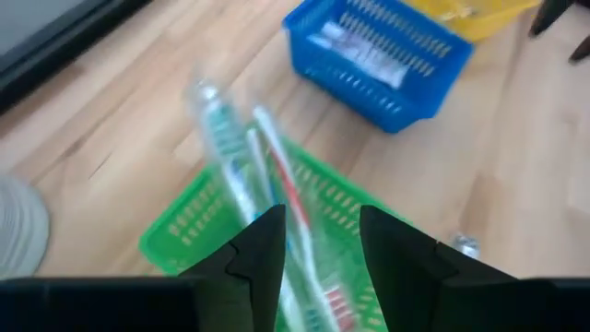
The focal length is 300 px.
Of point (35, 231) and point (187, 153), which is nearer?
point (35, 231)

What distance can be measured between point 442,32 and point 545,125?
16.8 cm

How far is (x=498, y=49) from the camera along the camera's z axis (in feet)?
1.227

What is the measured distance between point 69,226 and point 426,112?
0.288 metres

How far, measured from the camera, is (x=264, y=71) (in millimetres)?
301

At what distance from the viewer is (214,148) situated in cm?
16.6

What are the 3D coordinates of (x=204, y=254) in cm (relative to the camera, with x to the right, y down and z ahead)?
(-6.9, 6.4, 22.1)

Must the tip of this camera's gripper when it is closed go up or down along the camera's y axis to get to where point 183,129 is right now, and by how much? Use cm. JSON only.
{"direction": "up", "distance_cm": 5.4}

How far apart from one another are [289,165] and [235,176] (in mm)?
39

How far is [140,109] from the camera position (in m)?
0.263

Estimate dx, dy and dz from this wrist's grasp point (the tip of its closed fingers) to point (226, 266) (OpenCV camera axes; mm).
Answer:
(-25, 2, -46)

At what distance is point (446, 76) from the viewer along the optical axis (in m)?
0.272

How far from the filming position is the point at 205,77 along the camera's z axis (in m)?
0.288

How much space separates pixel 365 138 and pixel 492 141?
0.142 meters

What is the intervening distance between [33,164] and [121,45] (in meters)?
0.134

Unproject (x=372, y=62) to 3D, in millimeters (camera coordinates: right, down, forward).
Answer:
(77, -109, 305)

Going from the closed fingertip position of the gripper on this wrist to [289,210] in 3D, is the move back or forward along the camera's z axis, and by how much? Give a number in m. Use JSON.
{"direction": "forward", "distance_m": 0.083}

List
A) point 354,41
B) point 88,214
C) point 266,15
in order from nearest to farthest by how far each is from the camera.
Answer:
point 88,214, point 354,41, point 266,15

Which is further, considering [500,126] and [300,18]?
[500,126]

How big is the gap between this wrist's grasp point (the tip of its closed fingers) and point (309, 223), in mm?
87

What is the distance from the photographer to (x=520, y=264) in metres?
0.262

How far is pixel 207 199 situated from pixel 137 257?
69 millimetres

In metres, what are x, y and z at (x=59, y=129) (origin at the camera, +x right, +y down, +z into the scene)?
(-0.197, -0.032, 0.245)

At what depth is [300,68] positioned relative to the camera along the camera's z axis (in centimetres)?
29.6

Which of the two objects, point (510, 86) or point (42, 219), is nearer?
point (42, 219)

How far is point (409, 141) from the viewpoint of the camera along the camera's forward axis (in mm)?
296

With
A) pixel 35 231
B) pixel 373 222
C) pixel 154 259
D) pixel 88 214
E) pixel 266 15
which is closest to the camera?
pixel 373 222
